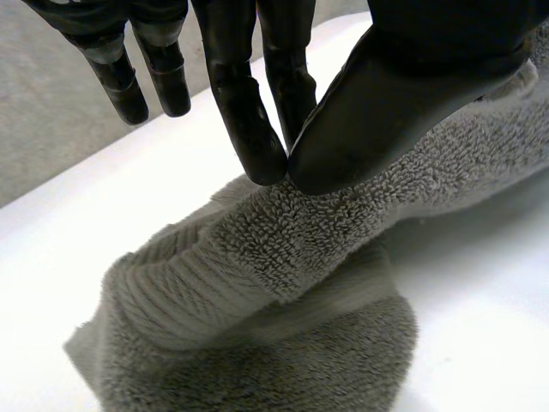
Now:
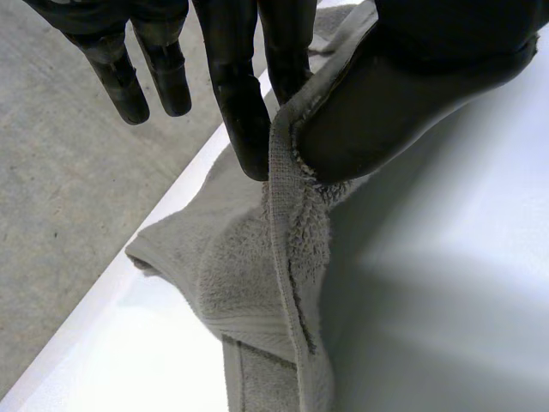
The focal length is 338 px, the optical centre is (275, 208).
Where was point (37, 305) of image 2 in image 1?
out of view
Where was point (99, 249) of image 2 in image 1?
[32, 169]
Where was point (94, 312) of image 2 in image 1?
[6, 229]
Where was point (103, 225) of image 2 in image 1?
[43, 147]
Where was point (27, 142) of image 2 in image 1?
out of view
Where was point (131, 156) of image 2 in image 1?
[96, 92]
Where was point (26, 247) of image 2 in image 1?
out of view
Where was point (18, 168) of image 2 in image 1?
out of view
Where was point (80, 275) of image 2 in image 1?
[1, 187]
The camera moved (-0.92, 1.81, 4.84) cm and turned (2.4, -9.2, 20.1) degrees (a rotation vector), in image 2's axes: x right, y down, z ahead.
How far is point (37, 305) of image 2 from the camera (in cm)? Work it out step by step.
Match in image 1: out of view, so can't triangulate
Depth by eye ≈ 54.6 cm
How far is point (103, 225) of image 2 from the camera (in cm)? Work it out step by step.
Match in image 1: (43, 147)
Lens distortion: small
Corrected for the turn = (43, 147) rotated by (-2.4, 9.2, -20.1) degrees = (111, 233)
Shift in x = 111 - 103 = 8 px, too small to triangulate
Depth by eye ≈ 60.3 cm
